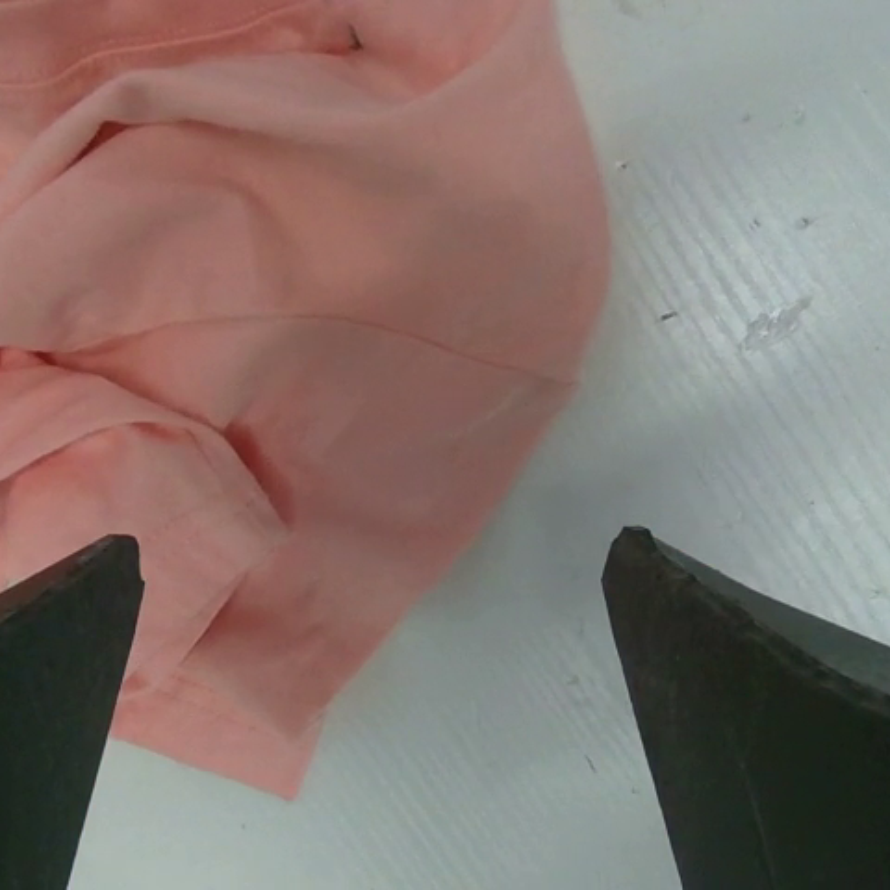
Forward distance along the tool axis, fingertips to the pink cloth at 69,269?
Along the gripper's pointing direction, the pink cloth at 69,269 lies ahead of the fingertips by 8.5 centimeters.
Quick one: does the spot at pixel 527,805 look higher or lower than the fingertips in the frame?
The spot at pixel 527,805 is lower in the frame.
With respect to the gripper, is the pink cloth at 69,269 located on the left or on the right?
To bring the tool in line with the pink cloth at 69,269, nudge it left.
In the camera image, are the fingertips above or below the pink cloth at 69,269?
In the camera image, the fingertips are below the pink cloth at 69,269.
